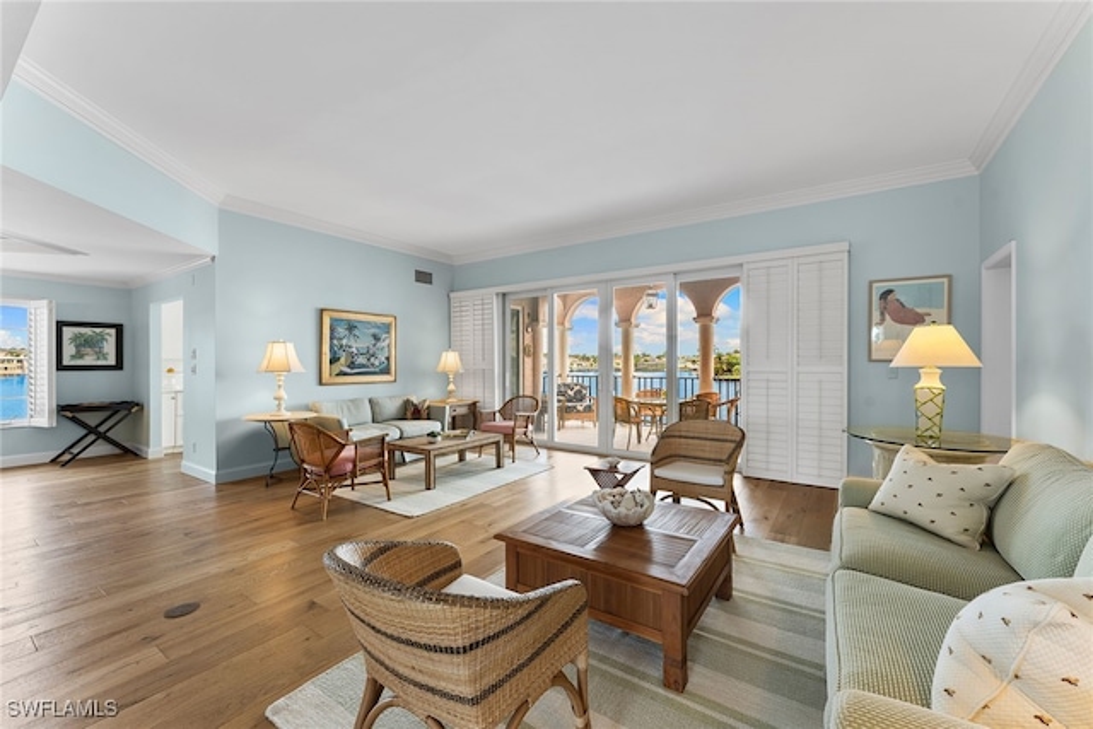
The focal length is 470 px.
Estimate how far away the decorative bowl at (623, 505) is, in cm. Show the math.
Opposite edges: (592, 499), (654, 499)
Actual span ≈ 30.3 cm
Span in pixels = 654 - 592 = 62 px
Depth = focal length * actual span / span in pixels = 470 * 30.3 / 62 = 229.7 cm
